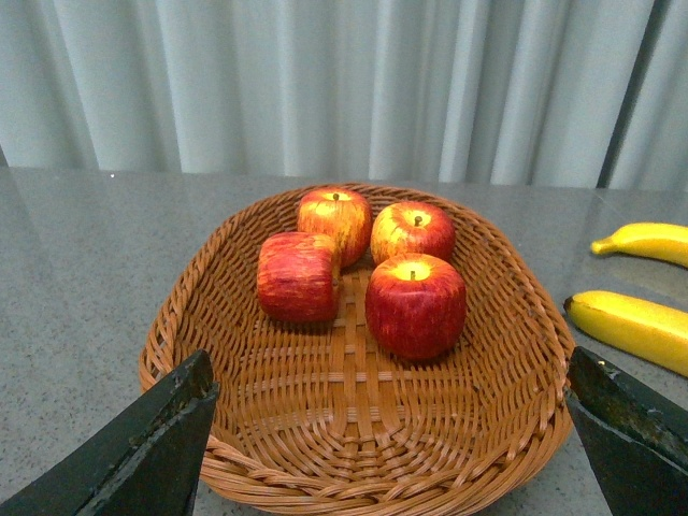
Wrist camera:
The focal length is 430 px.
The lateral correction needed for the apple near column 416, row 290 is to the right.
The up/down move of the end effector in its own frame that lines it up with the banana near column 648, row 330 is 12.8 cm down.
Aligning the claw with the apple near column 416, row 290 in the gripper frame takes 3.6 cm to the right and 7.6 cm down.
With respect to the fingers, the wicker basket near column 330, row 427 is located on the left.
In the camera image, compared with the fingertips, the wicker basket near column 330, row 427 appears lower.
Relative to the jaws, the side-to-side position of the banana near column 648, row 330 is 21.4 cm to the right.
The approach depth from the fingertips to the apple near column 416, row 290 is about 14.2 cm.
